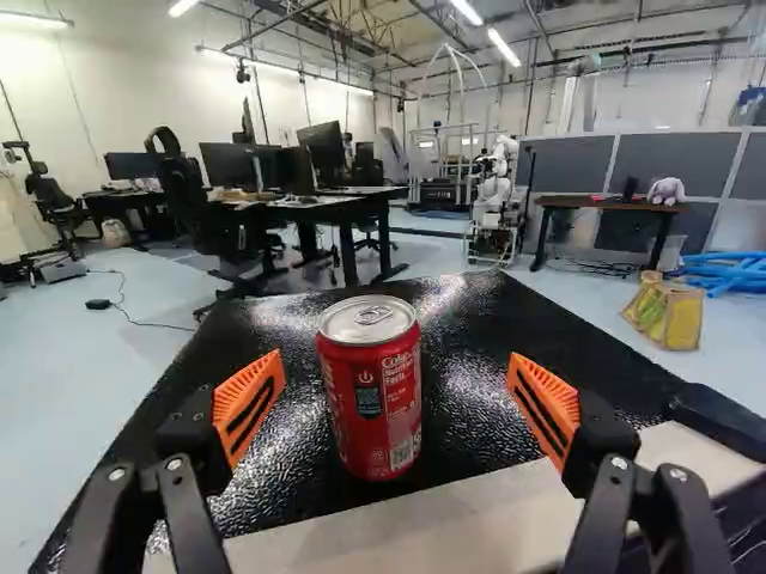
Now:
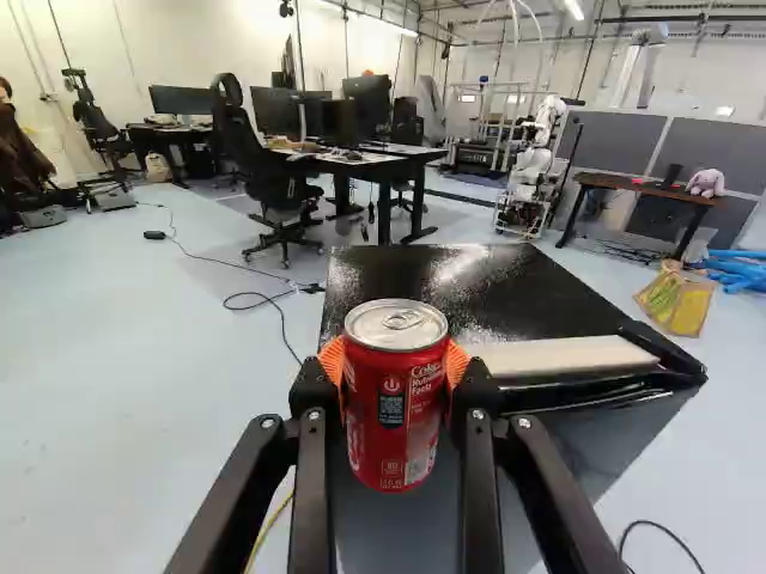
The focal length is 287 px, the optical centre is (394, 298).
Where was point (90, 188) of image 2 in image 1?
[35, 260]
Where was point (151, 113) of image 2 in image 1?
[108, 180]
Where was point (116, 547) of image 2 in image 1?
out of view
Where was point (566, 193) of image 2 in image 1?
[531, 217]
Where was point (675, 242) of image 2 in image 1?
[647, 252]
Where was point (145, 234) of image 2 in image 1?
[87, 304]
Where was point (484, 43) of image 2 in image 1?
[434, 95]
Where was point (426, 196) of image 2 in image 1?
[394, 234]
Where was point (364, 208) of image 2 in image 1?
[330, 252]
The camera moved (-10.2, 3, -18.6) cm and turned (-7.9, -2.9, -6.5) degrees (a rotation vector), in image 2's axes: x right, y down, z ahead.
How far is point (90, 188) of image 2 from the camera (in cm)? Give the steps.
Same point in image 1: (35, 260)
Lens distortion: too large to triangulate
Depth ≈ 334.9 cm
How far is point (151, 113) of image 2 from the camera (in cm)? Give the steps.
Same point in image 1: (108, 180)
Lens distortion: too large to triangulate
Depth ≈ 438.8 cm
